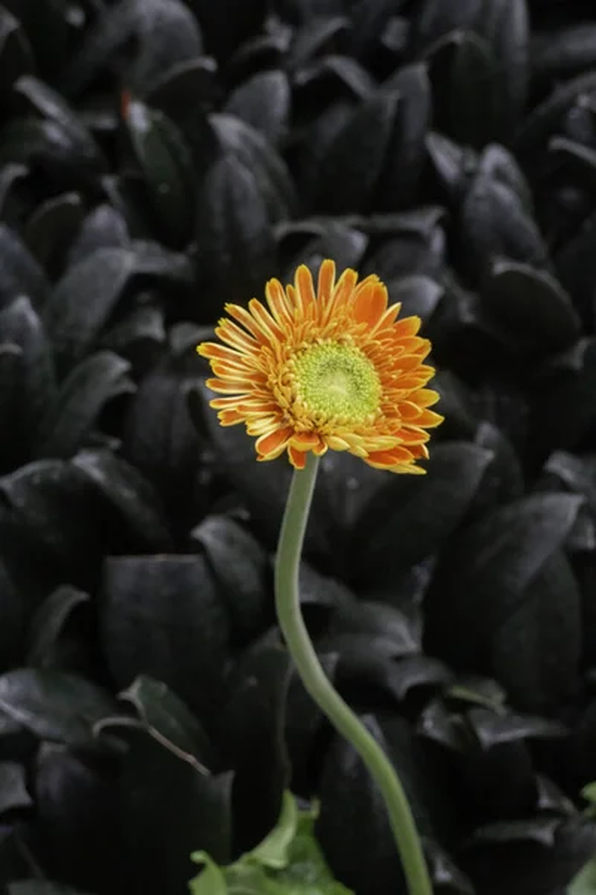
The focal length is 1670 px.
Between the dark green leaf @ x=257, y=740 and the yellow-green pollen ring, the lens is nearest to the yellow-green pollen ring.
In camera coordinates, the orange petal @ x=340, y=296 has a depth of 55.3 cm.
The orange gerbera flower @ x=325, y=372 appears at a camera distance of 53.2 cm.
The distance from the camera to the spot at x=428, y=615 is 87.2 cm.
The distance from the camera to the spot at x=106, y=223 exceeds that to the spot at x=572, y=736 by 18.3 cm.
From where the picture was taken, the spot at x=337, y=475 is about 86.9 cm away.
